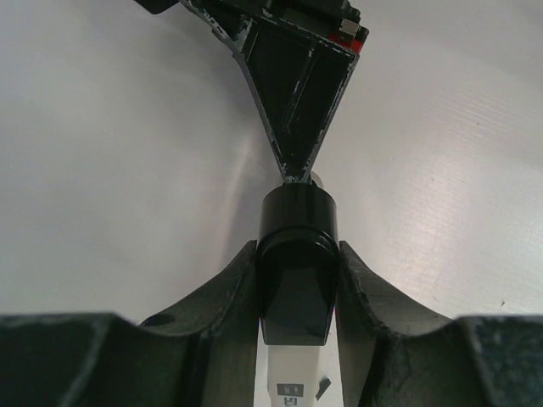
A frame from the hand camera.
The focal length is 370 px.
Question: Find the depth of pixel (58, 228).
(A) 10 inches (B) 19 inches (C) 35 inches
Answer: (A) 10 inches

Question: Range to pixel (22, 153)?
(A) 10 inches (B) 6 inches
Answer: (A) 10 inches

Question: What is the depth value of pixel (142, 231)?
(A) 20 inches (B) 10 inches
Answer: (B) 10 inches

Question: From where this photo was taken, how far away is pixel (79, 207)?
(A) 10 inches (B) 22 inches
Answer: (A) 10 inches

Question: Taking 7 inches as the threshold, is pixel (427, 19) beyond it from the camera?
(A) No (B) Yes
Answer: (B) Yes

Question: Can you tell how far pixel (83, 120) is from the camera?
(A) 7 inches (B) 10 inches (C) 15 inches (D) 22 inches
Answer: (B) 10 inches

